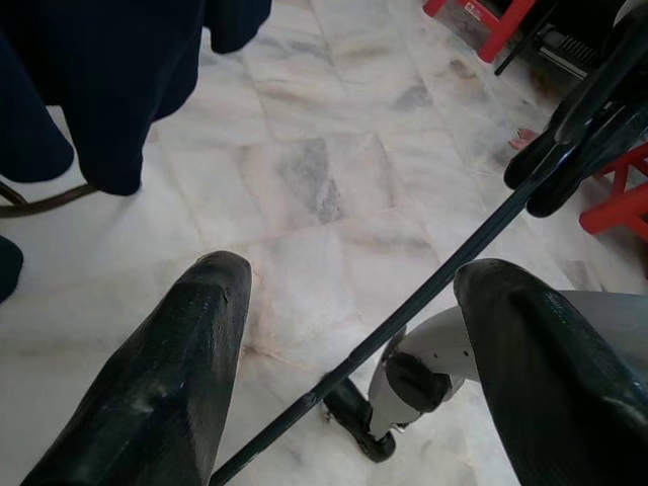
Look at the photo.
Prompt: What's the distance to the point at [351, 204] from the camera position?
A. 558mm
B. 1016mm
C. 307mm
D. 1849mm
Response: B. 1016mm

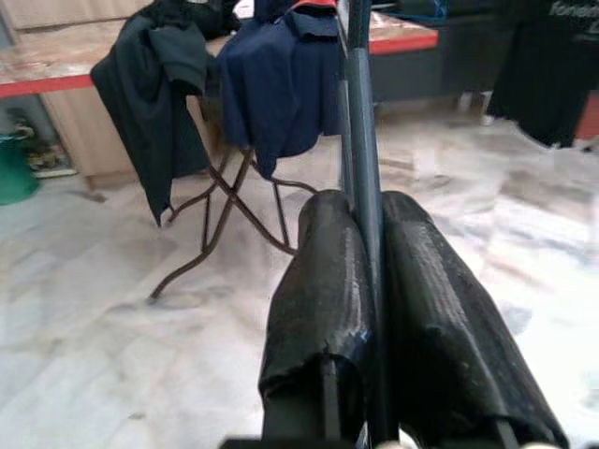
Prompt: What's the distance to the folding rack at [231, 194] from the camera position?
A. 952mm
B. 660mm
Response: A. 952mm

